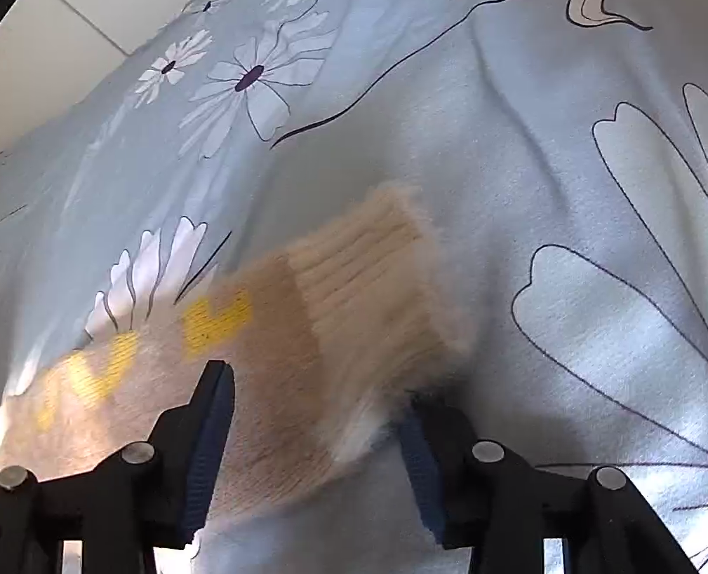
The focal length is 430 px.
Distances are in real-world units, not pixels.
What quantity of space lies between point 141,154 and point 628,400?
512mm

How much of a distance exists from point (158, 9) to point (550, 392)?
167.0 cm

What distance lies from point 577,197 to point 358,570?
12.6cm

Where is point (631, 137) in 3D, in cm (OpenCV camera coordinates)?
(9.2, -4.7, 11.4)

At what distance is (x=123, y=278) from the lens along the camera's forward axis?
11.52 inches

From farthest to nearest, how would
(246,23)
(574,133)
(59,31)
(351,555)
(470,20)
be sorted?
(59,31) > (246,23) > (470,20) > (574,133) > (351,555)

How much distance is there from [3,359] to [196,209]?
0.473 m

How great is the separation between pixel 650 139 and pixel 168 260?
266mm

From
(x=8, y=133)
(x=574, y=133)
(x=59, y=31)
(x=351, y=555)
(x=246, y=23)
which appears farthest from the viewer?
(x=8, y=133)

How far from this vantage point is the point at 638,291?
97 millimetres

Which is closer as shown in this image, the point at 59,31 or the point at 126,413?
the point at 126,413

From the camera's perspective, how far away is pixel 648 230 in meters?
0.101

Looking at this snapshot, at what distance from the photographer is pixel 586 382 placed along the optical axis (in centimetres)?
9.5

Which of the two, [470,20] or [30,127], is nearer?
[470,20]

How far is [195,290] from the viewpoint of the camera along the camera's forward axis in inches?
8.70

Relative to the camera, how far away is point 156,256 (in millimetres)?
274

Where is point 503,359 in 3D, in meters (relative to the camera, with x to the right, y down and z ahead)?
(0.041, 0.020, 0.111)

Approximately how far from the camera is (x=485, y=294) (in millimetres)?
124

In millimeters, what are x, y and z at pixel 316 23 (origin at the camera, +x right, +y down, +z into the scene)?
(-27, -226, 320)

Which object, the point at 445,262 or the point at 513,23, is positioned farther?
the point at 513,23

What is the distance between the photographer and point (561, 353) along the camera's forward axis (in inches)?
4.03

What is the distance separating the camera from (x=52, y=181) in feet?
2.663

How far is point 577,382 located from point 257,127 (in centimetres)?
25.3
